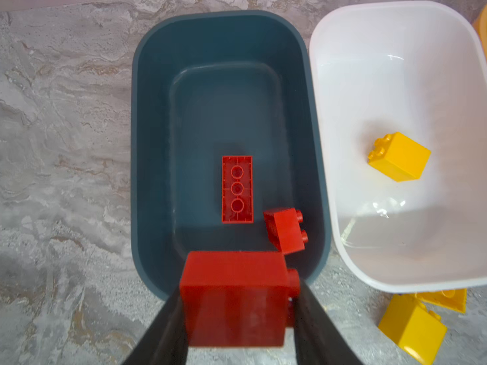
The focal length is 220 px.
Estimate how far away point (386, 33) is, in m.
0.245
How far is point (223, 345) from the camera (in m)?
0.083
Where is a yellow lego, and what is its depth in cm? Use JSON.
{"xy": [398, 157], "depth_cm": 22.4}
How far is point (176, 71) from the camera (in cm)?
26.3
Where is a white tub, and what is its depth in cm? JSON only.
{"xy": [433, 233], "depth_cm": 24.0}
